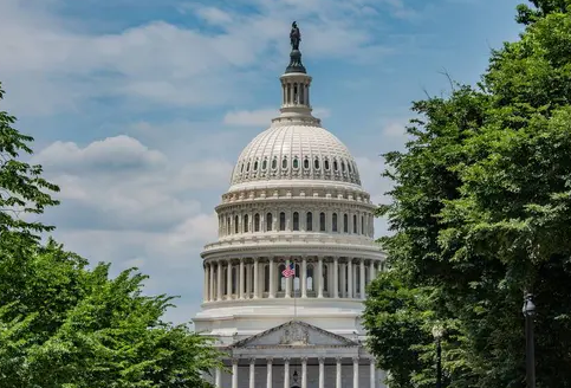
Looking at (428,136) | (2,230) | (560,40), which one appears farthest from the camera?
(428,136)

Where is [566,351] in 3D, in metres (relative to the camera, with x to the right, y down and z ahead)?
(9.16, 5.14, 43.96)

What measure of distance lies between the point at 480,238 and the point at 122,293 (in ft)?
83.4

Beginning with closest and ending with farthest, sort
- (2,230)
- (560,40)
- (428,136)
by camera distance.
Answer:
1. (2,230)
2. (560,40)
3. (428,136)

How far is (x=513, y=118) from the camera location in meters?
39.4

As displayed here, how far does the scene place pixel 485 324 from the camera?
4679 centimetres

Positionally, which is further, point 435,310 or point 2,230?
point 435,310

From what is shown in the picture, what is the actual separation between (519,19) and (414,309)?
87.5ft

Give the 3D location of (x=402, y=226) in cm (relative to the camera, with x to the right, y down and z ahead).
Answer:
(439, 122, 5065)

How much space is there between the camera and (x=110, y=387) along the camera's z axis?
48.5 meters

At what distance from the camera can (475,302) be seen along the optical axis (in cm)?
4704

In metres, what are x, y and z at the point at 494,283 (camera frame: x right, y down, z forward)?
(6.82, 2.91, 44.01)

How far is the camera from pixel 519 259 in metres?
39.1

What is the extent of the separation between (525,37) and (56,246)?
2575 centimetres

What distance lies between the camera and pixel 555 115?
124 feet

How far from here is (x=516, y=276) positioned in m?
39.1

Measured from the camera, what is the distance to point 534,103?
138 feet

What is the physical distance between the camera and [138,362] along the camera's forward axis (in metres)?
56.8

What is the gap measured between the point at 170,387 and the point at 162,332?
2.53 meters

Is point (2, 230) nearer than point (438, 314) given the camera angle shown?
Yes

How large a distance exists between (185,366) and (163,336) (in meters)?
2.35

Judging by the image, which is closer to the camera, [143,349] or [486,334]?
[486,334]

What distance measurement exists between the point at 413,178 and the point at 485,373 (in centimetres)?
777
